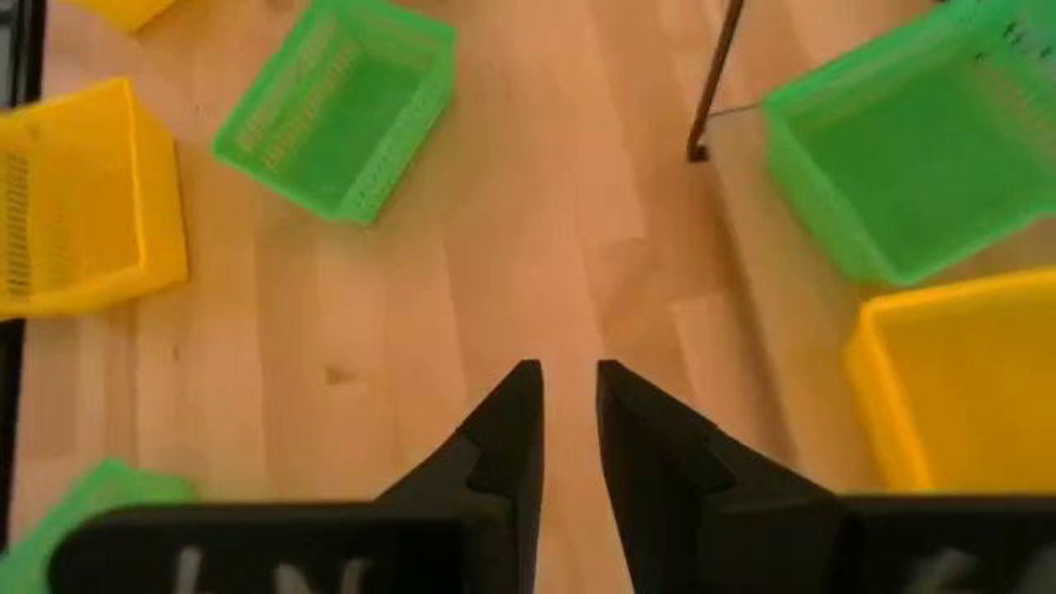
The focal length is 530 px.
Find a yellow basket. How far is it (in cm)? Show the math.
Pixel: (93, 249)
Opposite edges: (79, 92), (94, 308)
Span in pixels = √((94 - 79)² + (308 - 92)²) = 217 px
Real span ≈ 15.9 cm
Distance from the camera = focal length · real span / span in pixels = 530 · 15.9 / 217 = 38.8 cm
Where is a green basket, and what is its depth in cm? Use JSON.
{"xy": [324, 131], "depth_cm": 40.5}
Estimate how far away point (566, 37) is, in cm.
40.8
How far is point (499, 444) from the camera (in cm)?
6.8
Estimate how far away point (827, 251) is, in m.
0.304
